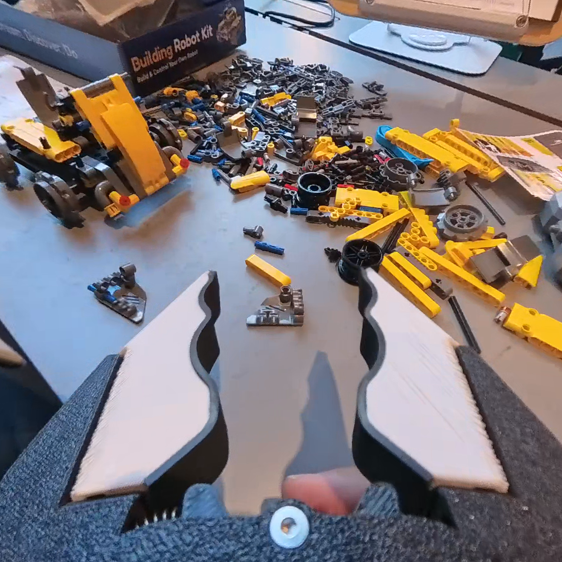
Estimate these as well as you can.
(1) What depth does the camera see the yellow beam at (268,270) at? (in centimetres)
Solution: Maybe 25.3 cm.
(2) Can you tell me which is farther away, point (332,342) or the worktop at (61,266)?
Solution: Probably the worktop at (61,266).
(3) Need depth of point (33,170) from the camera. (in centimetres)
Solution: Roughly 30.8 cm from the viewpoint.
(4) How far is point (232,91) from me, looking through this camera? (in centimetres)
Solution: The camera is 45.0 cm from point (232,91).
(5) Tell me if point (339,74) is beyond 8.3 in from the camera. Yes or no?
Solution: Yes.
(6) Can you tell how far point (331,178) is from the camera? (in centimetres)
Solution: I'd estimate 33.8 cm.
